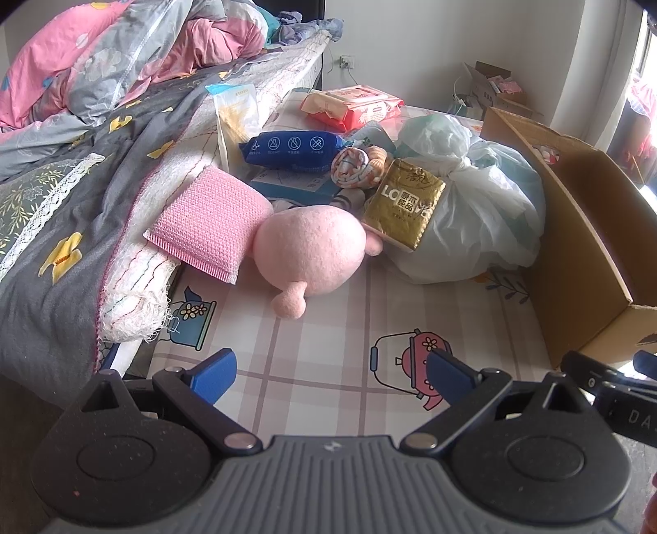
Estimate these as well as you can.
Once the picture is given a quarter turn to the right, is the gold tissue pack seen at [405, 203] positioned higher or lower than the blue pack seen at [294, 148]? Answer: Lower
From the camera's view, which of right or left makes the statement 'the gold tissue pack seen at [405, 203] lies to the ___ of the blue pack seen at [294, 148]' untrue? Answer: Left
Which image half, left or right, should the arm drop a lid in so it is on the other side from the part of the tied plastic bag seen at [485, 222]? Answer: Left
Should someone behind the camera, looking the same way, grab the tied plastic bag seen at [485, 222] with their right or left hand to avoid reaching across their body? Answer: Right
